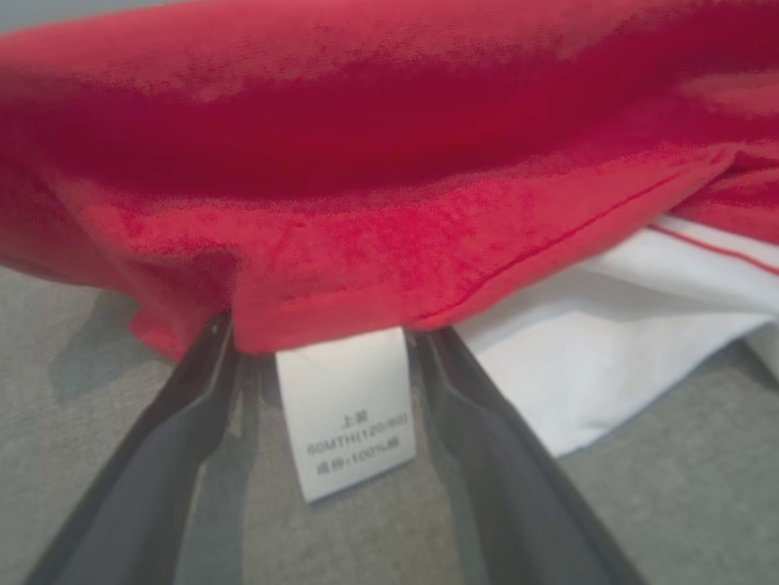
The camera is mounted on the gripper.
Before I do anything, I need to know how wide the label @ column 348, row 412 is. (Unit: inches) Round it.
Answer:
1
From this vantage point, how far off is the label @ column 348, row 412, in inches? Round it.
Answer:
3
